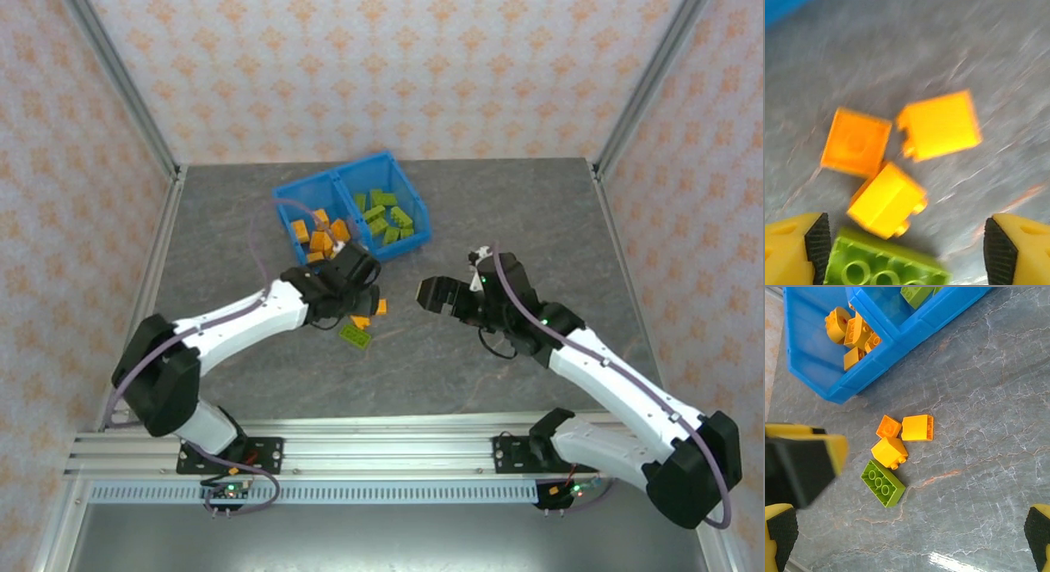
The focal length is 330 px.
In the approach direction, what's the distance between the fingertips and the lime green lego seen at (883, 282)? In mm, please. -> 45
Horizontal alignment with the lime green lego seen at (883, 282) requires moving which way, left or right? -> left
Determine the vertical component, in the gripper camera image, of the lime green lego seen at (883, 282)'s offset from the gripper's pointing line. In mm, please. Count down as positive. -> +86
